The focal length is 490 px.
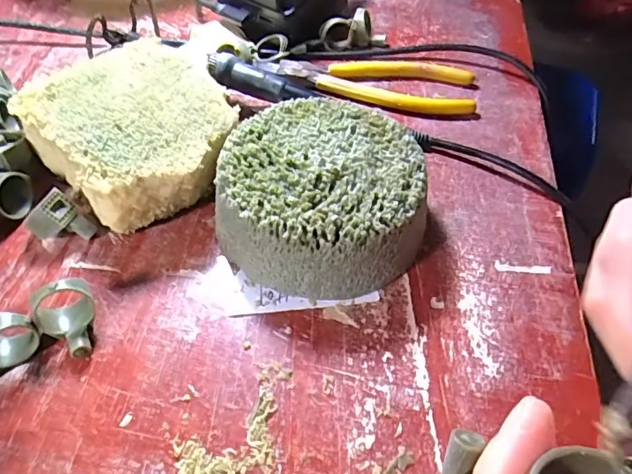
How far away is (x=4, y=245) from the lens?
10.07 inches

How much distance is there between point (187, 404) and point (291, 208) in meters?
0.094

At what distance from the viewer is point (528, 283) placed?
24.6cm

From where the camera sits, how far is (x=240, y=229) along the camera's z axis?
8.86 inches

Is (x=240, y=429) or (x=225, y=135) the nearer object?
(x=240, y=429)

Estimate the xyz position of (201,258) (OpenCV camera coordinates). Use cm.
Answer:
(-5.9, 1.1, 25.3)

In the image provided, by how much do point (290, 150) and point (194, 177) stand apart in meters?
0.049

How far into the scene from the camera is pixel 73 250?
25.5 centimetres

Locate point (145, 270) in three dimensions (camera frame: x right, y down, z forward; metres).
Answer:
(-0.085, 0.017, 0.247)

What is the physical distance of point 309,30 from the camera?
0.364 meters

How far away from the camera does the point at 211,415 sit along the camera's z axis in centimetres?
20.3

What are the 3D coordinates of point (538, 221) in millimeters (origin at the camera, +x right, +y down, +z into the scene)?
(126, -9, 273)

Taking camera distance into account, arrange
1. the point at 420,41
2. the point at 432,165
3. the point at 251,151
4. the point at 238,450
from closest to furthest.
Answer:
the point at 238,450 < the point at 251,151 < the point at 432,165 < the point at 420,41

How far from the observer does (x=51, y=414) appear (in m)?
0.202

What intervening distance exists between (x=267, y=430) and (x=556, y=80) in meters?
0.841

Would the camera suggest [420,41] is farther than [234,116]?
Yes

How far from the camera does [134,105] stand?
0.862ft

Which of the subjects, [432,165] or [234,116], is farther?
[432,165]

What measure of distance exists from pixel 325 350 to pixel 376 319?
0.029 m

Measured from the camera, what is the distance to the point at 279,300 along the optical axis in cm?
23.8

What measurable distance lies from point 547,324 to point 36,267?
252mm

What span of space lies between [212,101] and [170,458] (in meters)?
0.175

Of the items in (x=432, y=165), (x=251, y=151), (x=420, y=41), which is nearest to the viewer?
(x=251, y=151)
